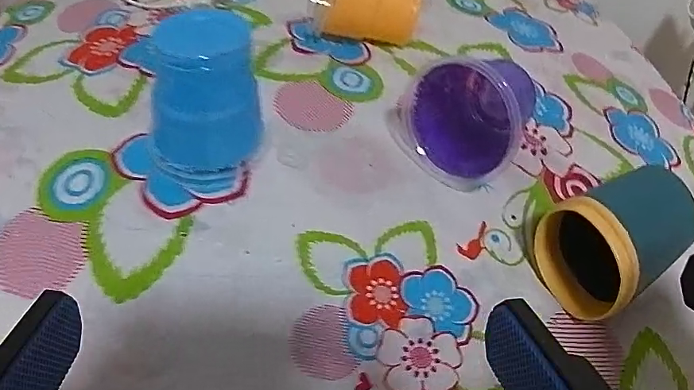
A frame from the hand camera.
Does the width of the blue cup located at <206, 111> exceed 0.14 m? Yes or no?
no
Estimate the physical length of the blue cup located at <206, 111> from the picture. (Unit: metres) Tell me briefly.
Probably 0.093 m.
